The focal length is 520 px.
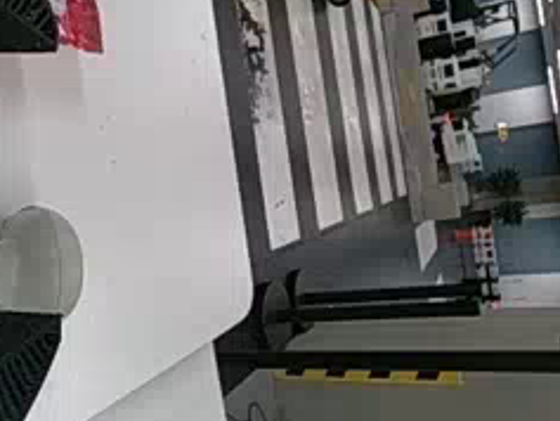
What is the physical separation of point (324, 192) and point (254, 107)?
1.031 meters

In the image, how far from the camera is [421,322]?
2.473 meters

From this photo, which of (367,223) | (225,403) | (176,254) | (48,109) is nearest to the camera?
(48,109)

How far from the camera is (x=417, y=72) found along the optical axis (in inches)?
303.33

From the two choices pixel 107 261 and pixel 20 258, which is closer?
pixel 20 258

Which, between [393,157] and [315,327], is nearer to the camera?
[315,327]

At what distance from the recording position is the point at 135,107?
0.442 meters

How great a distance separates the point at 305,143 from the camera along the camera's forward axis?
10.262ft

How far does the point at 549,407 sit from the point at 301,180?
5.221 ft

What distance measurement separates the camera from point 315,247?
10.099 ft

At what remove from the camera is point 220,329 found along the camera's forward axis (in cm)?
53.6

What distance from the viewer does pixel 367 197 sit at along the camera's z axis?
4.408m

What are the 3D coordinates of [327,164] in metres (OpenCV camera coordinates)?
(0.311, -0.315, 3.482)

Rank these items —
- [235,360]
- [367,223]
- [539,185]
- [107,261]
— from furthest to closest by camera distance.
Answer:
[539,185] > [367,223] > [235,360] > [107,261]

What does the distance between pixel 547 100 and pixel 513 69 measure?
1108 millimetres

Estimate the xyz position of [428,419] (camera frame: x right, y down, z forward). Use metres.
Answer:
(0.585, 0.827, 2.124)

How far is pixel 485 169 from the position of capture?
13.359 m

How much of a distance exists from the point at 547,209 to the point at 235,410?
12.852 metres

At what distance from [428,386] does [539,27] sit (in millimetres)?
13165

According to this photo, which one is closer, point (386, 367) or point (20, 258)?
point (20, 258)

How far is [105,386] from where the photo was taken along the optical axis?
1.238ft

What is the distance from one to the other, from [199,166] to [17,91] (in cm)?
22.7

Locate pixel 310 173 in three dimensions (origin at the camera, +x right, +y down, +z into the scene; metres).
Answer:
(0.179, -0.226, 3.126)
